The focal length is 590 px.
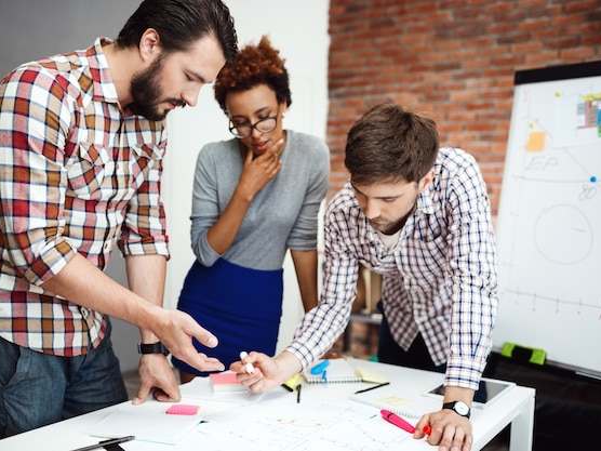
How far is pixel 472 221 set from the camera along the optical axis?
4.75 feet

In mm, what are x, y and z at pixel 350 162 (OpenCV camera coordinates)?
(118, -147, 1383)

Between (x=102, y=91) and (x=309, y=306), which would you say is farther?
(x=309, y=306)

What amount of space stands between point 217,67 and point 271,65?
513mm

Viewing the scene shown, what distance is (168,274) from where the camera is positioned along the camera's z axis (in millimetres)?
3624

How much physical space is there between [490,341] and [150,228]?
2.89ft

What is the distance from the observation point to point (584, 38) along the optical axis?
384cm

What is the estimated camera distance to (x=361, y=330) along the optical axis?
4630 mm

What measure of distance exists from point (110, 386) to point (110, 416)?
0.74 ft

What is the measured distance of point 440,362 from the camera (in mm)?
1735

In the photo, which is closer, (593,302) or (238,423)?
(238,423)

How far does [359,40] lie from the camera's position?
4.68m

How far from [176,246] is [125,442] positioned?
2.59 m

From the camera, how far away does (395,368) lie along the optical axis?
1730mm

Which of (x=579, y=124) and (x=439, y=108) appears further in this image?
(x=439, y=108)

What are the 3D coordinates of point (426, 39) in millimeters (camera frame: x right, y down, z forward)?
(933, -1379, 4391)

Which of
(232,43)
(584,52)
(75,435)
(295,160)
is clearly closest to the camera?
(75,435)

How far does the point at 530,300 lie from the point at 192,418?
1371 millimetres

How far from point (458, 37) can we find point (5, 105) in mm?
3772

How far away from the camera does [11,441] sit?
111cm

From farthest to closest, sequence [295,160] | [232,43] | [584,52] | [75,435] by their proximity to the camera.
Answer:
1. [584,52]
2. [295,160]
3. [232,43]
4. [75,435]

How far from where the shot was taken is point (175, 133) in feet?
11.7

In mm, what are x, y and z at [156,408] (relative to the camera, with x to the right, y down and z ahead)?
(-328, 415, 1331)
